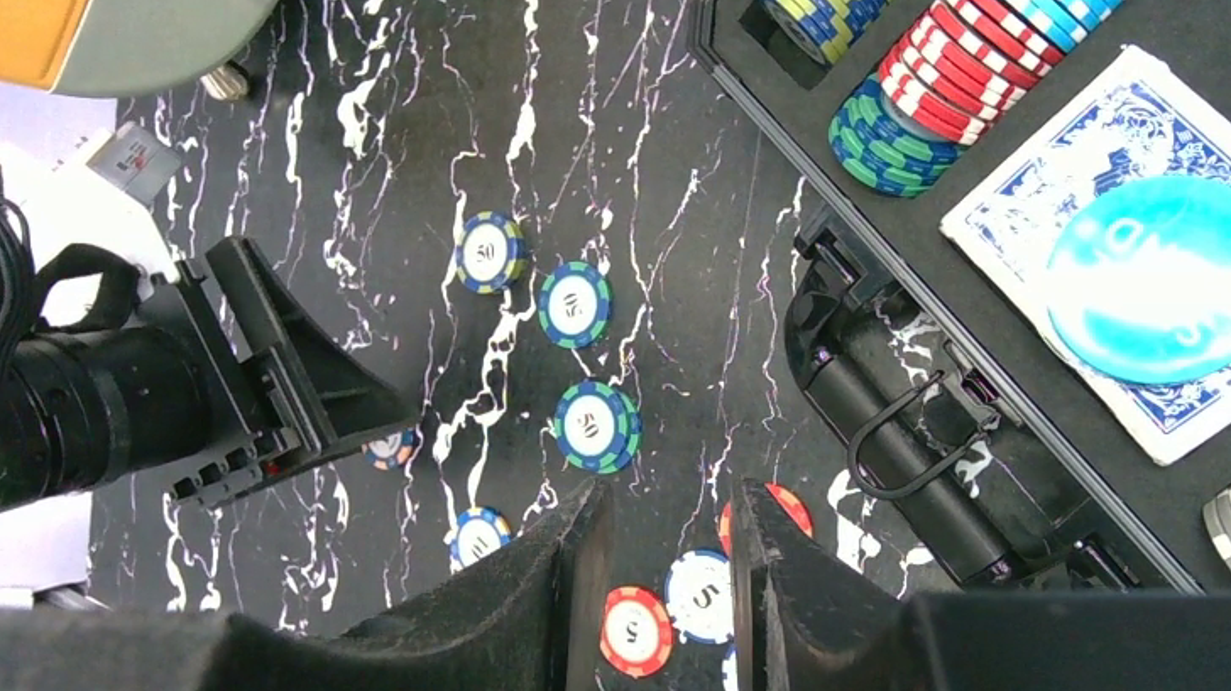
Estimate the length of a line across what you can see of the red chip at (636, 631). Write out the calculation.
Real size ≈ 4.1 cm
Edges: (636, 587), (636, 678)
Apparent size = 678 - 587 = 91 px
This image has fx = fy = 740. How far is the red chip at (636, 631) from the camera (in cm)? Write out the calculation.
Distance = focal length × real size / apparent size = 740 × 4.1 / 91 = 33.3 cm
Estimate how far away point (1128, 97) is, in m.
0.190
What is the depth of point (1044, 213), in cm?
19.9
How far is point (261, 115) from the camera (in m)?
0.448
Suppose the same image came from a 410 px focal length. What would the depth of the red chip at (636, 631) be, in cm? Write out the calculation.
Distance = focal length × real size / apparent size = 410 × 4.1 / 91 = 18.5 cm
